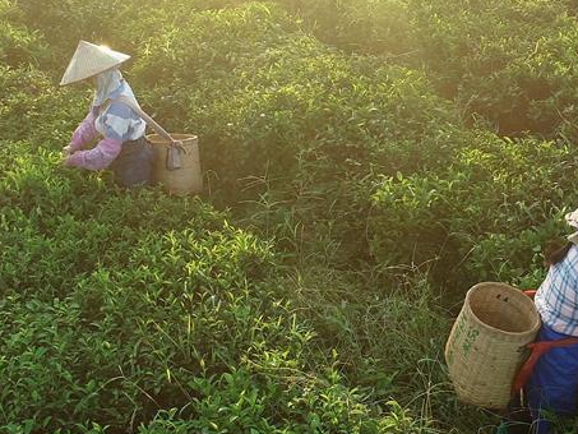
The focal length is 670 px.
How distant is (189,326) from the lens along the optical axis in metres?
4.52

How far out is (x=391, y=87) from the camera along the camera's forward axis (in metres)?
6.87

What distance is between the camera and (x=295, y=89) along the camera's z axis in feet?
22.3

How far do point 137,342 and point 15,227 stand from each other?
5.50 feet

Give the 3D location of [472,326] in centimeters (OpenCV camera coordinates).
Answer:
(107, 63, 387)

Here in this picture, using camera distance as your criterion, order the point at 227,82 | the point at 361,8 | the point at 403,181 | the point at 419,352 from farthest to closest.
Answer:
the point at 361,8 → the point at 227,82 → the point at 403,181 → the point at 419,352

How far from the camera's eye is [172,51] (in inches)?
318

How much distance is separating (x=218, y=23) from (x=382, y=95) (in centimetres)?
283

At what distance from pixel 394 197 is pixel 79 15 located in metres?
6.42

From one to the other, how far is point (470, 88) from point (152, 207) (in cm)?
383

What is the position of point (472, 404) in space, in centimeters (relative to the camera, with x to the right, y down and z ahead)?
(114, 115, 415)

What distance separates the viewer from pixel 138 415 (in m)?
4.42

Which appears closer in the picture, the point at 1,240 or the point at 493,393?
the point at 493,393

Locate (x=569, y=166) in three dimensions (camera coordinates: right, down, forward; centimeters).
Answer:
(242, -43, 554)

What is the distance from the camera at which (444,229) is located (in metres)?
5.48

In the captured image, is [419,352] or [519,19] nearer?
[419,352]

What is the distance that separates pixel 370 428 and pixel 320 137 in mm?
3228

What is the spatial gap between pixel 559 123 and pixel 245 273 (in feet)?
11.8

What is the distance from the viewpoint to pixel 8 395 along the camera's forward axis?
14.0ft

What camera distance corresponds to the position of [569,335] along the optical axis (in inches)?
146

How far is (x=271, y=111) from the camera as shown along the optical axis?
6.60 meters

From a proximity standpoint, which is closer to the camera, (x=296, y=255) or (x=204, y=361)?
(x=204, y=361)

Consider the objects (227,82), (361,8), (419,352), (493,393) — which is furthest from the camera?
(361,8)
